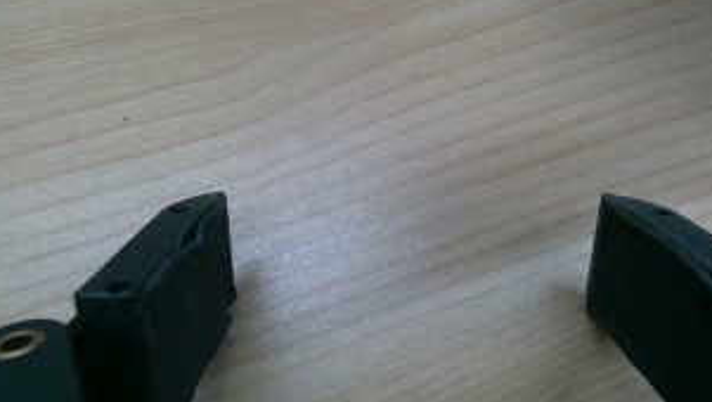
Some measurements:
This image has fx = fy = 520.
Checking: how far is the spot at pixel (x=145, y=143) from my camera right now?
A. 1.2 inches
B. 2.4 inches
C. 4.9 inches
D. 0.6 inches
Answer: C. 4.9 inches
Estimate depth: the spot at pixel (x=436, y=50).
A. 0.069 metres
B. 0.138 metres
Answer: B. 0.138 metres
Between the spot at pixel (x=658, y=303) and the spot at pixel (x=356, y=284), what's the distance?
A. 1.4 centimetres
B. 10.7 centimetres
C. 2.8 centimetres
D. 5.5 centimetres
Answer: D. 5.5 centimetres
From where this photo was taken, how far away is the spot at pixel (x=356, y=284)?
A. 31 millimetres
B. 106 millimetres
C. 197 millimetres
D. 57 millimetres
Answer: B. 106 millimetres
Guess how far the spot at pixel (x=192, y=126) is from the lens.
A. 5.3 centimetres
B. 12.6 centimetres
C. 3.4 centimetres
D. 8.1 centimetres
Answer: B. 12.6 centimetres
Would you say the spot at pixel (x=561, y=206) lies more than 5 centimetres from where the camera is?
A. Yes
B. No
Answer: A. Yes
